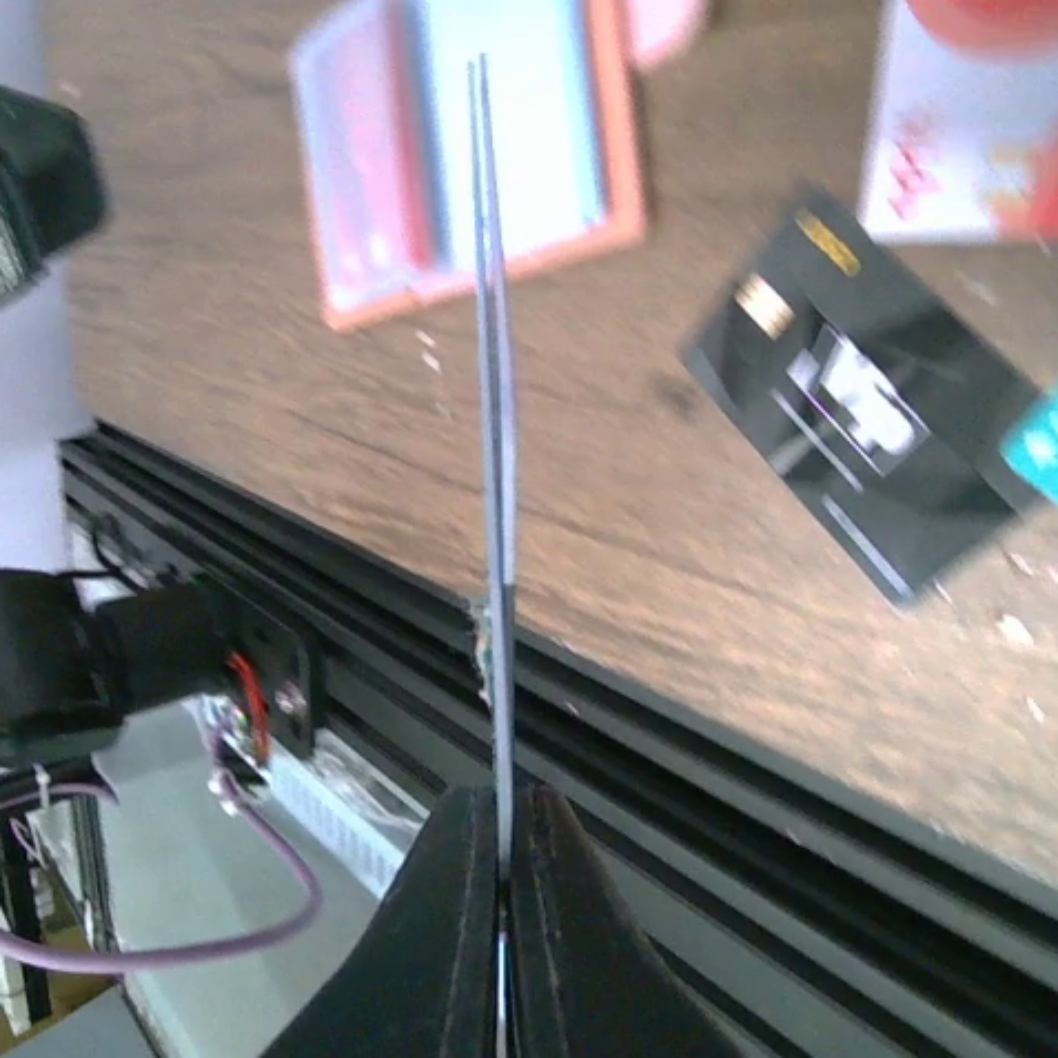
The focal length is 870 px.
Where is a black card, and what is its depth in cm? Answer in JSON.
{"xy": [863, 391], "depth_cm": 19.4}
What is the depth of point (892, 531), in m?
0.195
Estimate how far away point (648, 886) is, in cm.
27.1
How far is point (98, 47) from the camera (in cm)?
48.7
